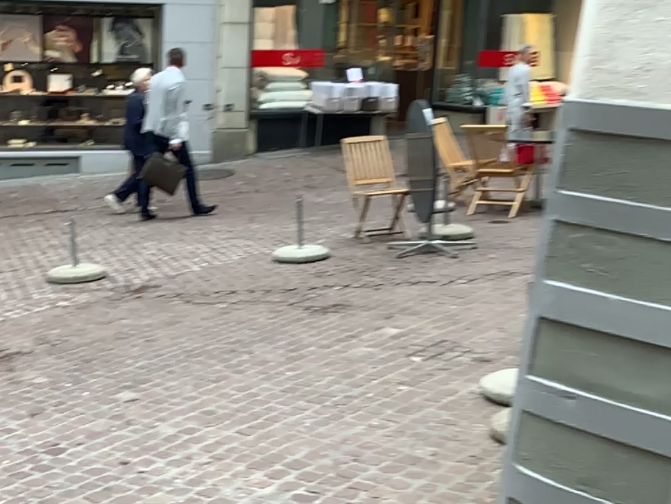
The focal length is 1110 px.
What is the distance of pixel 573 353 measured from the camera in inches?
126

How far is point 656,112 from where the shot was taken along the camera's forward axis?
3.00 m

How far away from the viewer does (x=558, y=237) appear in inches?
127

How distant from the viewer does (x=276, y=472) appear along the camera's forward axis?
4474mm

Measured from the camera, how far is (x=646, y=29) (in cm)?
305
